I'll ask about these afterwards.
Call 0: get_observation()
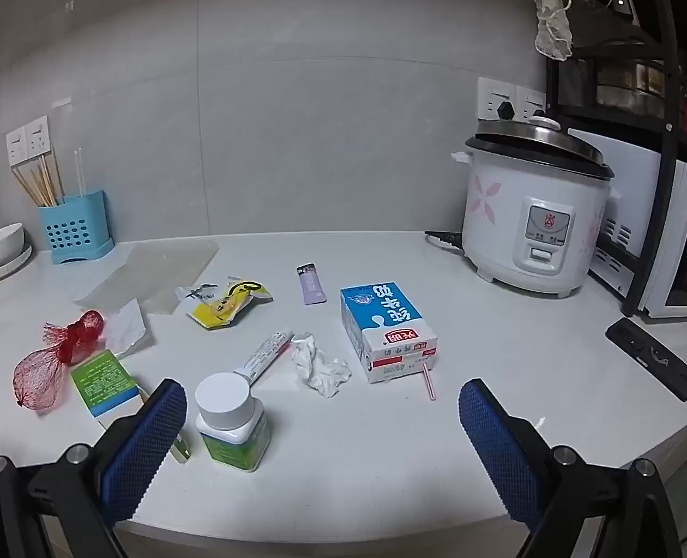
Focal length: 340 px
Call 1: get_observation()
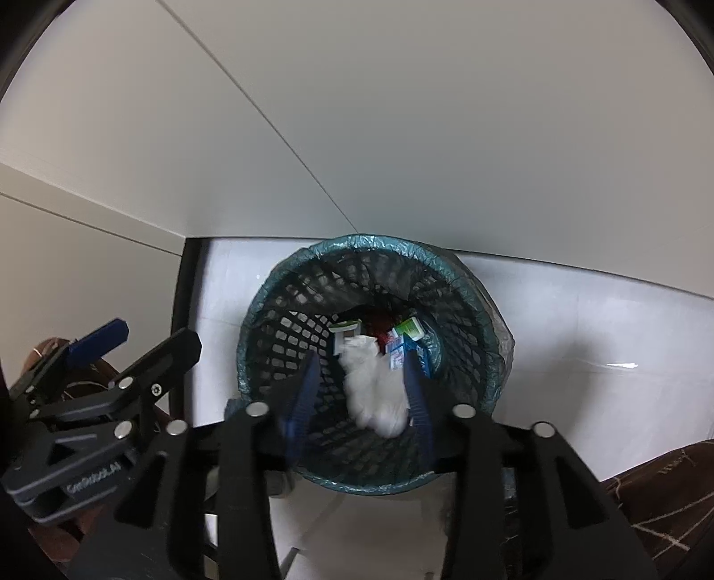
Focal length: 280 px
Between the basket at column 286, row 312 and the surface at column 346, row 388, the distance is 15.7 centimeters.
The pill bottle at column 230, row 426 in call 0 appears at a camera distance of 18.9 centimeters.
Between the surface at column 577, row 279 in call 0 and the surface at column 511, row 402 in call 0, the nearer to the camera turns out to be the surface at column 511, row 402 in call 0.
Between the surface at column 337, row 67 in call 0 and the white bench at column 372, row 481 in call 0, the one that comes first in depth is the white bench at column 372, row 481 in call 0.
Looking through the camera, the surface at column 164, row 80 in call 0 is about 47.8 centimeters away.
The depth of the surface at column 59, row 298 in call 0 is 40.9 centimeters.
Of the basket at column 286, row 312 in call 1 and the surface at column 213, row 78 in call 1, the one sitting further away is the basket at column 286, row 312 in call 1.
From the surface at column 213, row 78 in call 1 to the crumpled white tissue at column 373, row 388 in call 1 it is 40.5 centimeters.
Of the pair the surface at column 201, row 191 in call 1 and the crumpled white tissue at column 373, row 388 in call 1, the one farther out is the crumpled white tissue at column 373, row 388 in call 1.
